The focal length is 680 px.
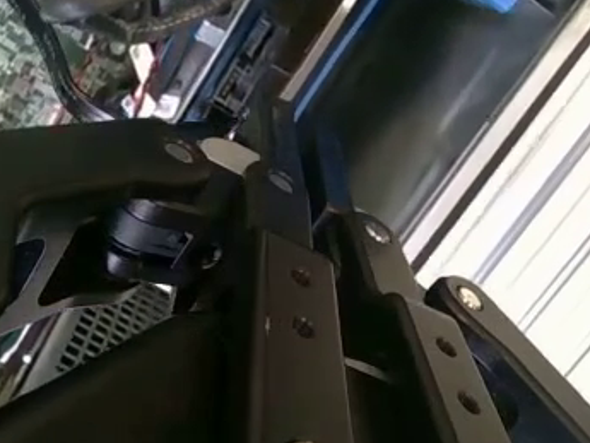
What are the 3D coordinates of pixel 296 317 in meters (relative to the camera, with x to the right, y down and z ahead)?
(0.000, 0.012, 0.088)

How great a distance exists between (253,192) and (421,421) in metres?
0.048

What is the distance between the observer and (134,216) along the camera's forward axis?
0.340 ft

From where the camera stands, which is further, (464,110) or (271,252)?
(464,110)

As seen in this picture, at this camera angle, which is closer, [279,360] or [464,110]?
[279,360]

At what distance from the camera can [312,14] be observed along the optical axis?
0.175 m

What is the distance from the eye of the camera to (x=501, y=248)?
1.198 feet

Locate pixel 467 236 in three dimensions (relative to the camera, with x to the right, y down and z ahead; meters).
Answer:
(0.090, 0.008, 0.362)

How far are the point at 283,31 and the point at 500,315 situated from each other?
0.094 m

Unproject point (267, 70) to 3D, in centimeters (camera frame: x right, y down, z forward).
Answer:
(-0.7, -4.0, 17.9)

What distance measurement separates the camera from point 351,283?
116mm

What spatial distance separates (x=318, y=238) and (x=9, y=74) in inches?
9.05

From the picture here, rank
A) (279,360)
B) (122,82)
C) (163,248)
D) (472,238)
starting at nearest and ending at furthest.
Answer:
(279,360) < (163,248) < (122,82) < (472,238)

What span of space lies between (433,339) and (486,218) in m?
0.274

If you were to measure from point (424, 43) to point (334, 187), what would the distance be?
0.141 metres

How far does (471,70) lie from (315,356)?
14.9 cm

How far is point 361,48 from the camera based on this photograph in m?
0.315

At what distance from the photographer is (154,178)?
10.4 centimetres

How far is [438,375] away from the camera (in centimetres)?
8.9

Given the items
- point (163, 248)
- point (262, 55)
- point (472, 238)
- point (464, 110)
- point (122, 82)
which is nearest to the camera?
point (163, 248)

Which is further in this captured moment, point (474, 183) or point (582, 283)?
point (582, 283)

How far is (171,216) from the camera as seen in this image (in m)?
0.106

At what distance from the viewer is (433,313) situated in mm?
104
